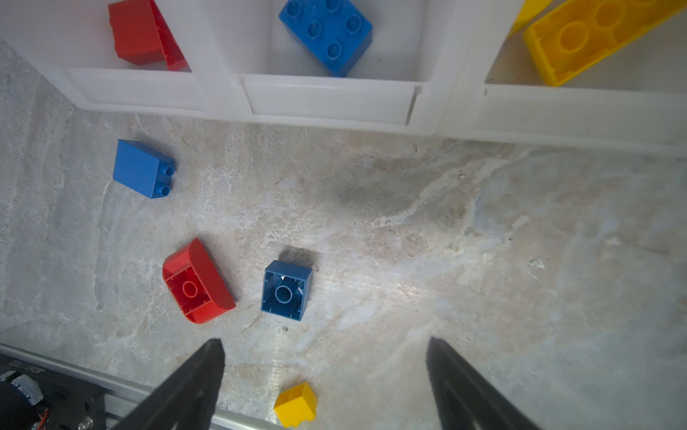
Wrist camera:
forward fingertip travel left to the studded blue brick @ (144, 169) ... 4.7 in
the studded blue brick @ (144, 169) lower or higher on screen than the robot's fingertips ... Higher
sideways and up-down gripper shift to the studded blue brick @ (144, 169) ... 5.8 in to the left; 1.3 in up
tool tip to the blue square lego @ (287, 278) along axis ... 3.3 in
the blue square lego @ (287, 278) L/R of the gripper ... Left
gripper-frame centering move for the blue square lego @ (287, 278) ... 1.4 in to the left; 1.5 in down
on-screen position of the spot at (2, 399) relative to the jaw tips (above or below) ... Below
